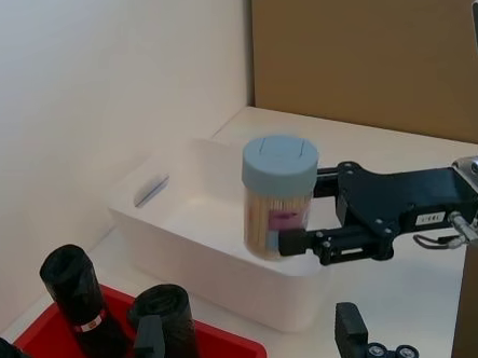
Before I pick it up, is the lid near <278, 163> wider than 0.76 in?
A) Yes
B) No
A)
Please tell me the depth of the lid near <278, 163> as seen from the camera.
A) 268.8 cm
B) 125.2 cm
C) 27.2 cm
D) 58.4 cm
C)
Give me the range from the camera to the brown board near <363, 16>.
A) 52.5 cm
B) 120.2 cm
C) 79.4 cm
C)
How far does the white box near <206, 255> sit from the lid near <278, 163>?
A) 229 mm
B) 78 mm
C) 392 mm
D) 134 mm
A)
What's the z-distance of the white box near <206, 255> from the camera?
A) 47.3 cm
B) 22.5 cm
A)
